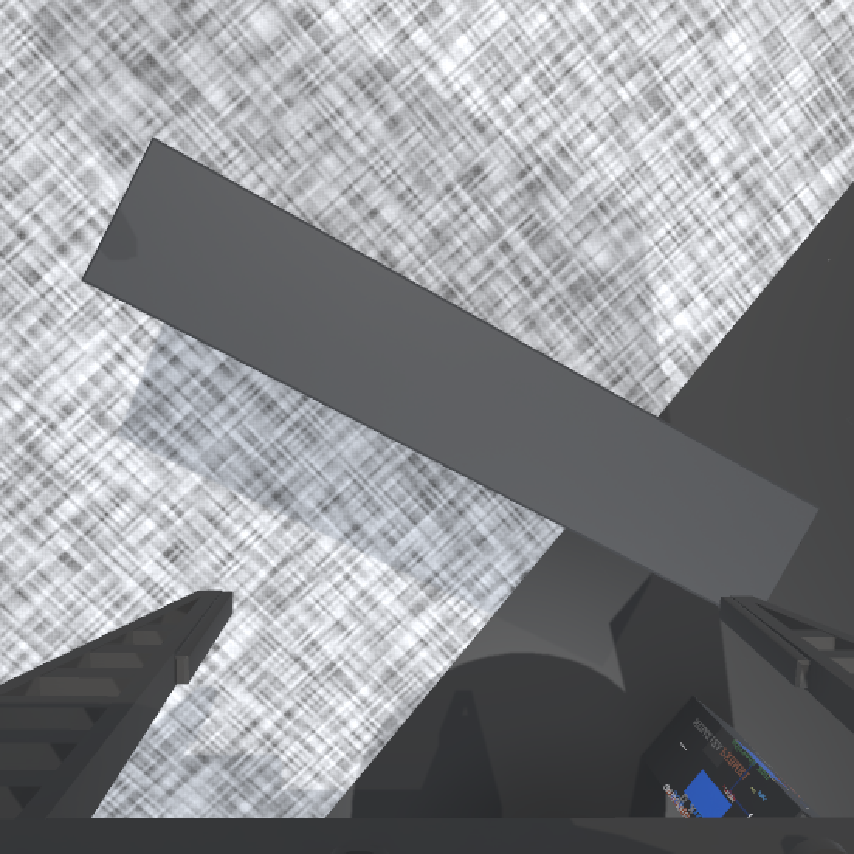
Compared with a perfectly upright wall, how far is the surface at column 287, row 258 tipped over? 90°
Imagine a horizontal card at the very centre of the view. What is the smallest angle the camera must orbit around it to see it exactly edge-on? 80°
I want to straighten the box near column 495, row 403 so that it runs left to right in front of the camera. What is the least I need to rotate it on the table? 28°
